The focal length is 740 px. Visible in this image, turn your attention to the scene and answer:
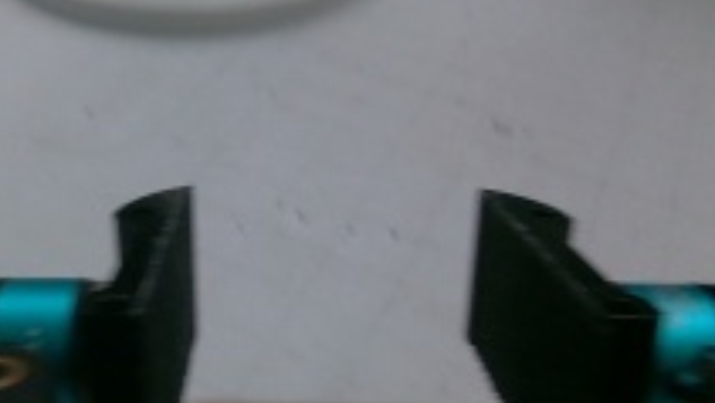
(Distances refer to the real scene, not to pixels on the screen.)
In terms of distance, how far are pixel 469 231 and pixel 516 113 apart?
72mm

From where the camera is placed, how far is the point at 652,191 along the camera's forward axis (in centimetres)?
26.9

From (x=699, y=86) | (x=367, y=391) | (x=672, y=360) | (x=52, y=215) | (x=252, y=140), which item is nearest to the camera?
(x=672, y=360)

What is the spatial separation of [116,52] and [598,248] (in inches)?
7.79

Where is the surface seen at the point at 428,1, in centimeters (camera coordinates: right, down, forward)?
(3.2, -9.4, 35.5)

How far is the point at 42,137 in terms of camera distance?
9.82 inches

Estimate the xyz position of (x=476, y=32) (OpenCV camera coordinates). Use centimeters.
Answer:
(5.1, -7.6, 33.8)

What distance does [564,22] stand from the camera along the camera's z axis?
35.4 cm

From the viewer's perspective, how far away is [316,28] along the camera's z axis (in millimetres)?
325

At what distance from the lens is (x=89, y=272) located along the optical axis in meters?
0.207

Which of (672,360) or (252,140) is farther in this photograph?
(252,140)

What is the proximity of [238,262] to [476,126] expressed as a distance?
11.3 cm

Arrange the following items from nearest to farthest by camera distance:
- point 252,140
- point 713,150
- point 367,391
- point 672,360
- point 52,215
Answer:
point 672,360
point 367,391
point 52,215
point 252,140
point 713,150

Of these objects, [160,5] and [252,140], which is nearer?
[252,140]

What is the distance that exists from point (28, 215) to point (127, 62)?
0.304 feet

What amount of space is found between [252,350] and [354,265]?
0.044 meters

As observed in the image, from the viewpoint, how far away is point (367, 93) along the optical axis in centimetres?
29.3

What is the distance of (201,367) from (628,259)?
138 millimetres

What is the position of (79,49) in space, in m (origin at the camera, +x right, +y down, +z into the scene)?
(-0.116, -0.063, 0.293)

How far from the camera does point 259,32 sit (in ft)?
1.045

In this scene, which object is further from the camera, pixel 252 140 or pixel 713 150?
pixel 713 150

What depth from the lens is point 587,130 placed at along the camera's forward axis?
29.2 centimetres

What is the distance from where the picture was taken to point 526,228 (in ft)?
0.312
